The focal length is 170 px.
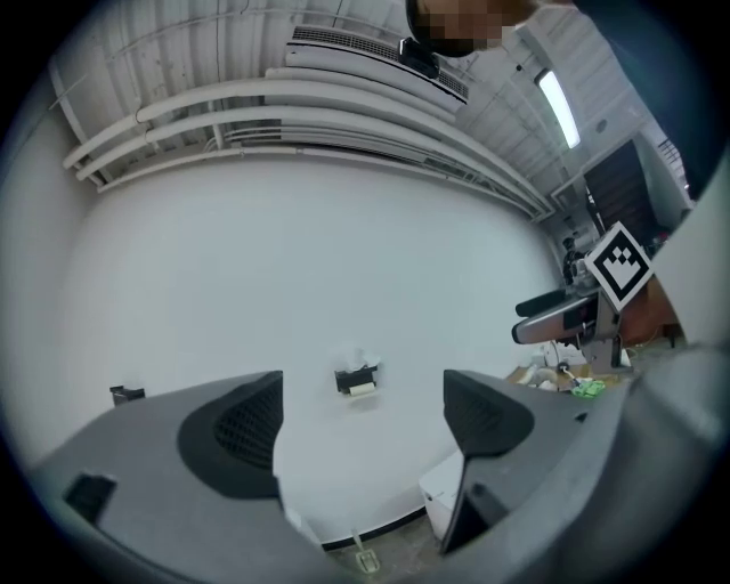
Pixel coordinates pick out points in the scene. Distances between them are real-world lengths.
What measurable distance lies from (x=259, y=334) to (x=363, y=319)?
0.459 m

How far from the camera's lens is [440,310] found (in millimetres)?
959

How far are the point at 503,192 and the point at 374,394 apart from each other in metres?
2.655

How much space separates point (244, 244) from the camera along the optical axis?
0.715 meters

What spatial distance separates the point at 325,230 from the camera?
87.8cm

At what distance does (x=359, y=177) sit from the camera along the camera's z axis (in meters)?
1.102

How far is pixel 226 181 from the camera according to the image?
77.0cm

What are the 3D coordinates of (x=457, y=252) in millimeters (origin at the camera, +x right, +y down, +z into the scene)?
(695, -279, 1181)

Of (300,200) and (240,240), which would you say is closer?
(240,240)

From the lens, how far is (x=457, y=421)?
0.220ft

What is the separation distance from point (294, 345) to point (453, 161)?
1.900 meters

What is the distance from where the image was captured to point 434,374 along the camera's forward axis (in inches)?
32.27

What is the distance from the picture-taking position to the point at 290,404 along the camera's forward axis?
584 mm

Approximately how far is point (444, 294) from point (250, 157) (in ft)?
5.229

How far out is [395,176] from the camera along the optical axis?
4.069ft

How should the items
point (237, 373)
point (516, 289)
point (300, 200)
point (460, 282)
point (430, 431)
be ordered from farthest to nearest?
point (516, 289)
point (460, 282)
point (300, 200)
point (430, 431)
point (237, 373)

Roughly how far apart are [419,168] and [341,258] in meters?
1.090

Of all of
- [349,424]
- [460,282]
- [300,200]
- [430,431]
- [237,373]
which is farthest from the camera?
[460,282]

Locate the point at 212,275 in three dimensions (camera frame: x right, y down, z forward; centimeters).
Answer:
(-69.2, -6.5, 62.5)

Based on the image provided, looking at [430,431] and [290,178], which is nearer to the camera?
[430,431]

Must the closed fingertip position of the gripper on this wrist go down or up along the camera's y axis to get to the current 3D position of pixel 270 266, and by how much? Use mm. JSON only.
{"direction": "up", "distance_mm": 161}

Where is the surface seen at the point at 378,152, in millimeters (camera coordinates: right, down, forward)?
(103, -1114, 1167)

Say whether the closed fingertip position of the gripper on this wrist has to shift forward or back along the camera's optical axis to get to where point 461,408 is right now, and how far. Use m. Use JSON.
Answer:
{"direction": "back", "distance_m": 0.044}

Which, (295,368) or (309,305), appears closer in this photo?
(295,368)

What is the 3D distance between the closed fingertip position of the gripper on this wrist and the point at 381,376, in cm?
72.0

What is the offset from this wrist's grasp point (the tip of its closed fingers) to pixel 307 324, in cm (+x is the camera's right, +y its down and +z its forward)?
(-25.7, 9.7, 59.9)

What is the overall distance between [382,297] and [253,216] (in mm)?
804
